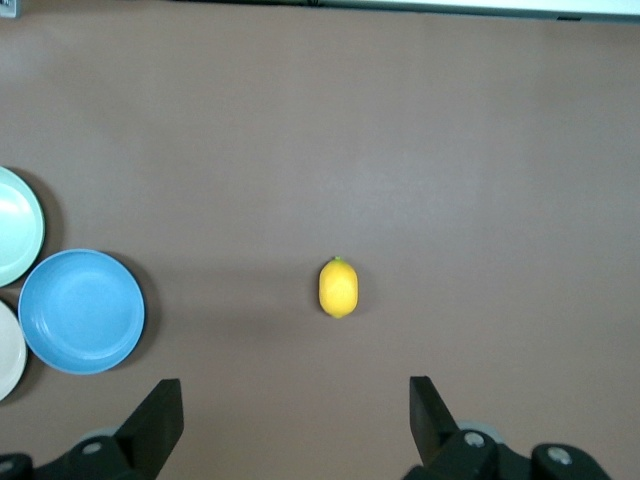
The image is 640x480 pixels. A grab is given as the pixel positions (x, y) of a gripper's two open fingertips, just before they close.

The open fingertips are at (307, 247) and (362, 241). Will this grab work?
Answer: No

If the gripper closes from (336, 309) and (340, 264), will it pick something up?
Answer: No

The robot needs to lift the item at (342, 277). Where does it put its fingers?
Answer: [[312, 286], [363, 286]]

